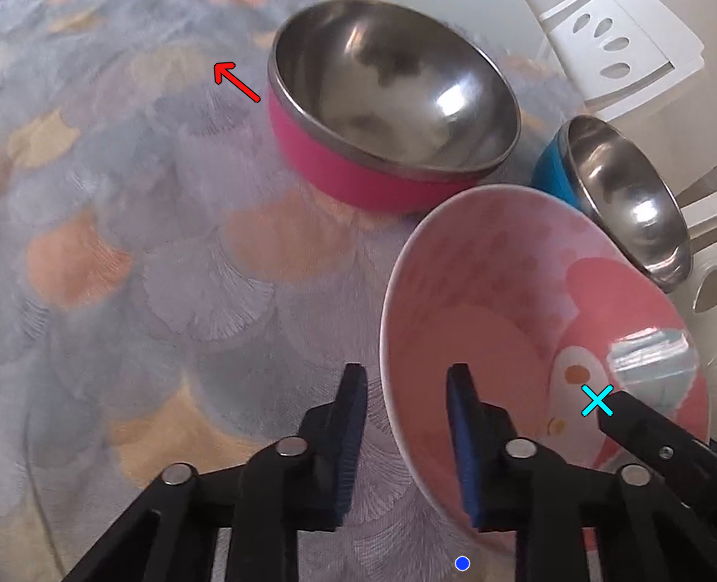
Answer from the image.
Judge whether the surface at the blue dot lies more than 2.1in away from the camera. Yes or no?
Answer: yes
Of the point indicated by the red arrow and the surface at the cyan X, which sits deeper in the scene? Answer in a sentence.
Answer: It would be the point indicated by the red arrow.
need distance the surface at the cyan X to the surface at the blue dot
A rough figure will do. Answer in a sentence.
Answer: It's about 4in.
